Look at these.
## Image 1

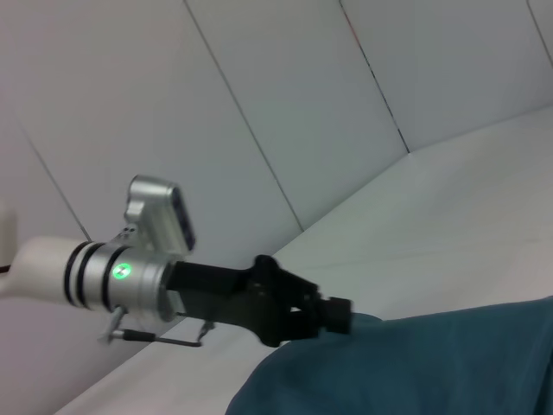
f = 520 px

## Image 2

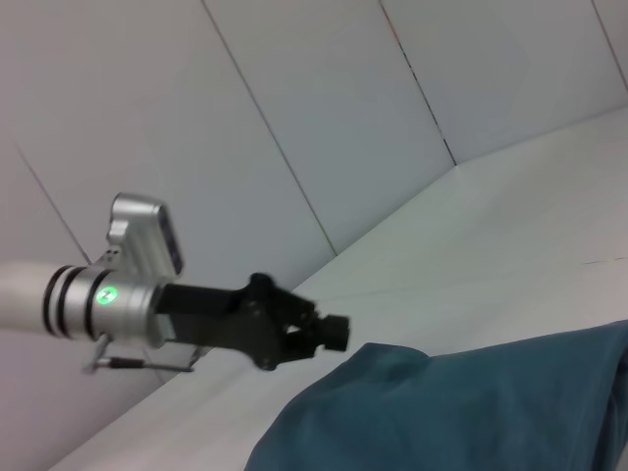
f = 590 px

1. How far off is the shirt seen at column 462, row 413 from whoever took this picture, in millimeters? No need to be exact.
387 mm or so.
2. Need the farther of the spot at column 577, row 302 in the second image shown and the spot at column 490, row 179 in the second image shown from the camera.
Probably the spot at column 490, row 179 in the second image shown.
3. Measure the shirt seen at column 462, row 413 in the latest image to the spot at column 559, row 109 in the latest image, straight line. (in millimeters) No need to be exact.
roughly 903 mm
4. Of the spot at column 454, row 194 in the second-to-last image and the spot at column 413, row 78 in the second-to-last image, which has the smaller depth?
the spot at column 454, row 194 in the second-to-last image
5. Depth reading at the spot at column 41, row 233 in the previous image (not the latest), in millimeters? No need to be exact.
Roughly 881 mm from the viewpoint.
